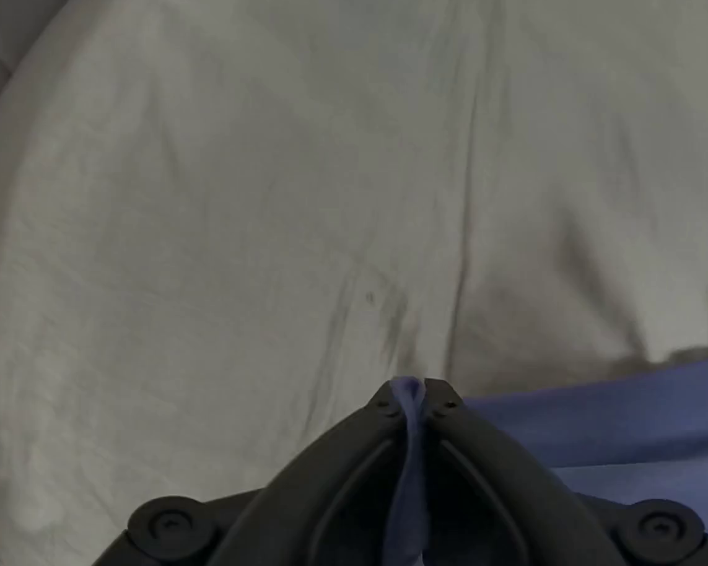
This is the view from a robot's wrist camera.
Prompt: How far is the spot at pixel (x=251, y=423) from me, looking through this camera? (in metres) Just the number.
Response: 0.147

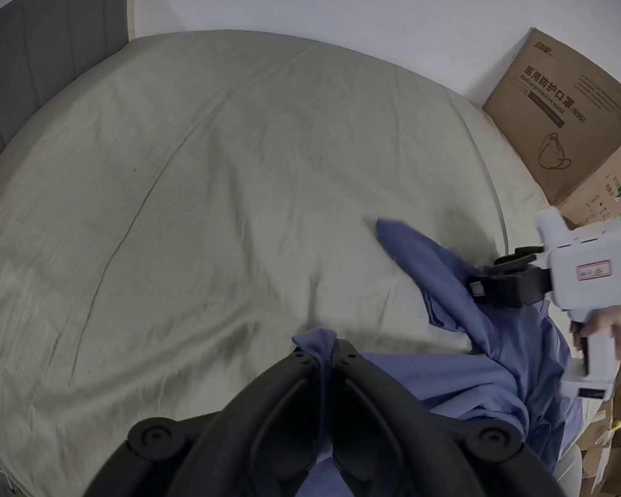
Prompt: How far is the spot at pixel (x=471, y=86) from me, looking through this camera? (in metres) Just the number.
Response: 0.685

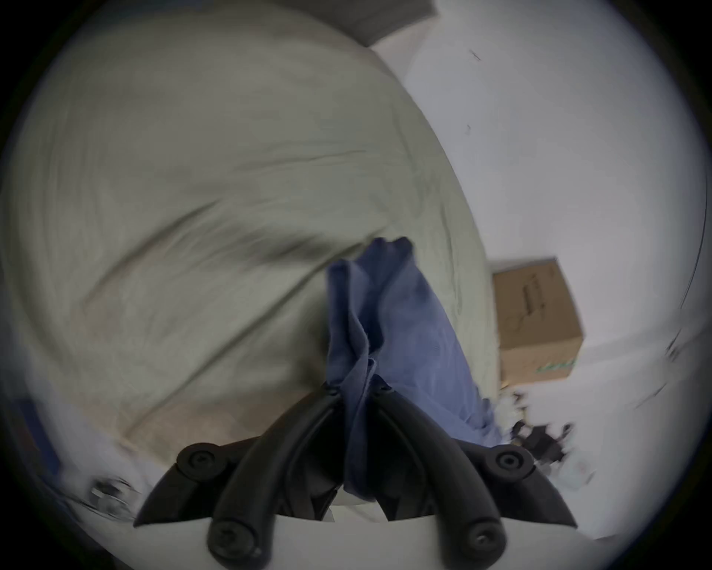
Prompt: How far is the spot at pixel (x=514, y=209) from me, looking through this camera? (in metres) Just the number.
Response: 0.899

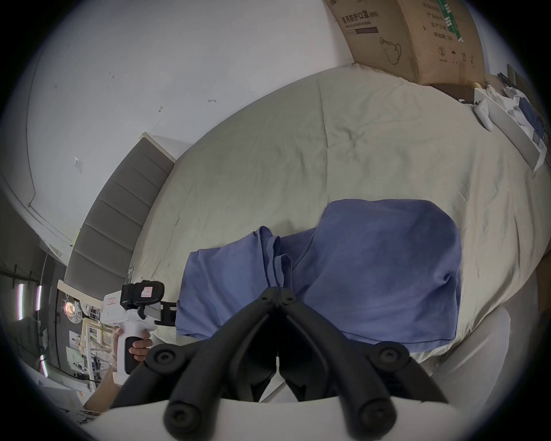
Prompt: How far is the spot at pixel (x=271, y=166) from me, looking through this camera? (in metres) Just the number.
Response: 0.359

